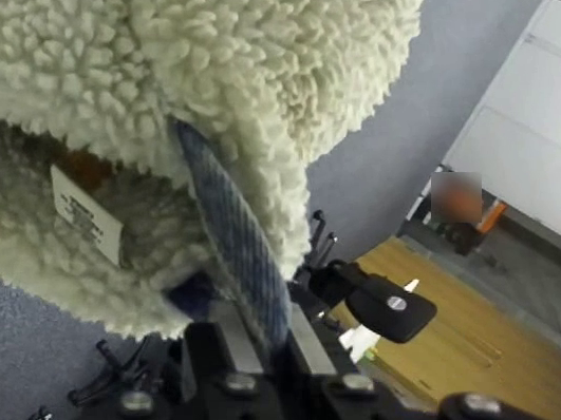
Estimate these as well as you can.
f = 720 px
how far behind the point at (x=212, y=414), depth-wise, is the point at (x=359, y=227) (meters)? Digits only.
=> 6.24
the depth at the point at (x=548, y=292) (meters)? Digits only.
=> 7.17
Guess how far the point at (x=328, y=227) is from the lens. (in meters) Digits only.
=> 5.59
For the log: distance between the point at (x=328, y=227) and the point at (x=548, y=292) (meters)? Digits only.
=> 2.63
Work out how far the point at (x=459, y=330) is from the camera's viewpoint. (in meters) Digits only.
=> 6.55
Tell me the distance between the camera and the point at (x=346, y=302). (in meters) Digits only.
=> 4.98
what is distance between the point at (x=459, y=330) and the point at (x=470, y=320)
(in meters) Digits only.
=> 0.23
